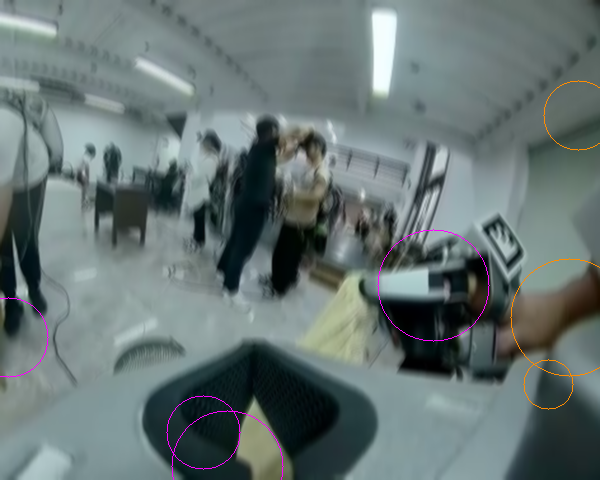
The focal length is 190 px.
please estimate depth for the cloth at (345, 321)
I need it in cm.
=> 18 cm
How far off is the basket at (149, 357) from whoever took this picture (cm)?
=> 64 cm
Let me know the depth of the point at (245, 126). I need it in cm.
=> 534 cm
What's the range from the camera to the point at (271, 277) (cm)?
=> 221 cm
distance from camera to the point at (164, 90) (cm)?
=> 308 cm
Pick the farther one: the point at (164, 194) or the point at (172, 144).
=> the point at (172, 144)
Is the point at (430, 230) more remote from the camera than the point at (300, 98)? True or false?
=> true
